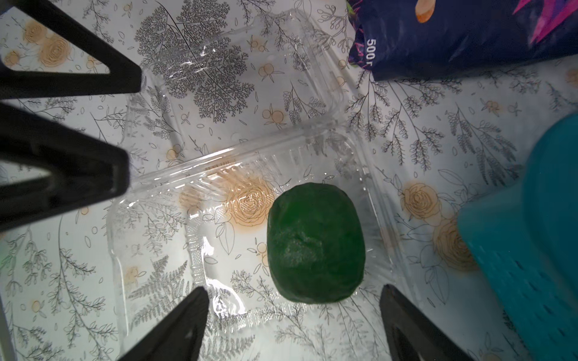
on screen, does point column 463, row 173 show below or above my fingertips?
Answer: above
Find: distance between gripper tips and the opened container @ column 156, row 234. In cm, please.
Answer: 15.1 centimetres
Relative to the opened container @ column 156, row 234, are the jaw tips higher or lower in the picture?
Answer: lower
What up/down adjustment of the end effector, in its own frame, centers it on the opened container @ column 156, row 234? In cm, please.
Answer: down by 3.4 centimetres
